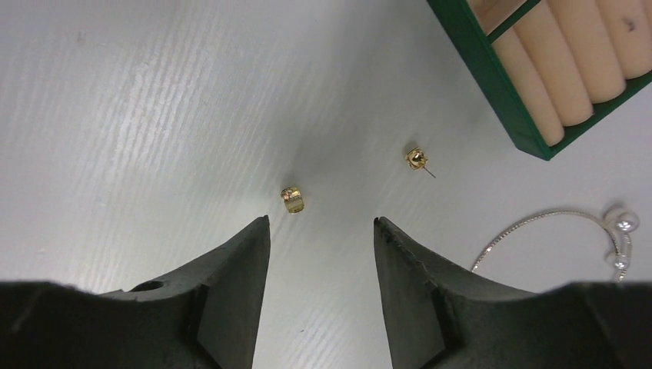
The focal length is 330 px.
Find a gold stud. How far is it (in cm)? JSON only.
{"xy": [291, 195], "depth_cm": 16.7}
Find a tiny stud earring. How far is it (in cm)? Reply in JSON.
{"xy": [415, 157], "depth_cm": 16.8}
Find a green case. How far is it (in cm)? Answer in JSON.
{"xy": [485, 73], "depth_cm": 14.8}
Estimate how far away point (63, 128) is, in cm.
14.3
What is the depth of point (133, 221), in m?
0.163
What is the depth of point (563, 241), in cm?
20.8
